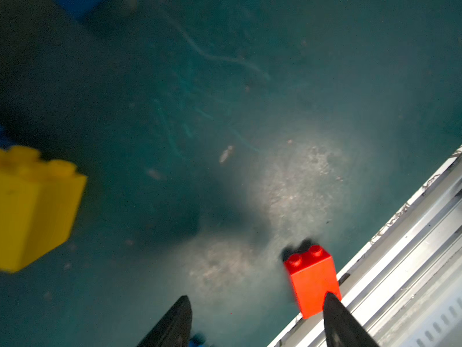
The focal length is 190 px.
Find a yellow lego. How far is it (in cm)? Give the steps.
Pixel: (33, 189)
Edge pixels: (34, 149), (34, 260)
Apparent size = 260 − 149 = 111 px
Physical size ≈ 5.0 cm
Distance from the camera = focal length × physical size ÷ apparent size = 190 × 5.0 ÷ 111 = 8.6 cm
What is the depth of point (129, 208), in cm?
11.8
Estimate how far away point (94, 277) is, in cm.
12.2
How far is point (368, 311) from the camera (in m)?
0.172
